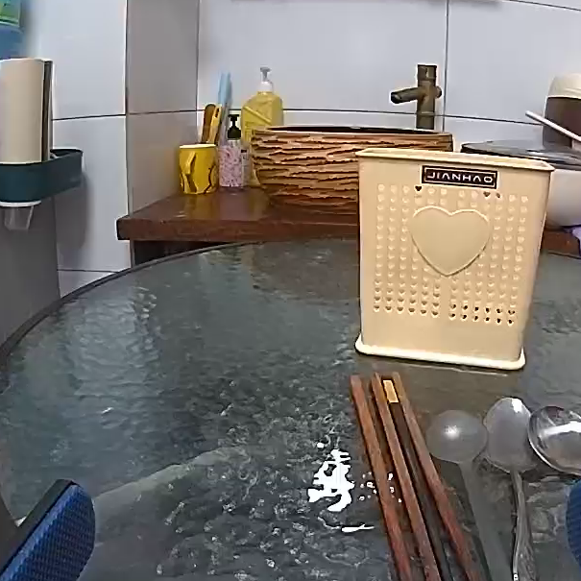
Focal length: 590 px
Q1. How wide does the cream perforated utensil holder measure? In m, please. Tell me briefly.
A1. Width-wise, the cream perforated utensil holder comes in at 0.131m.

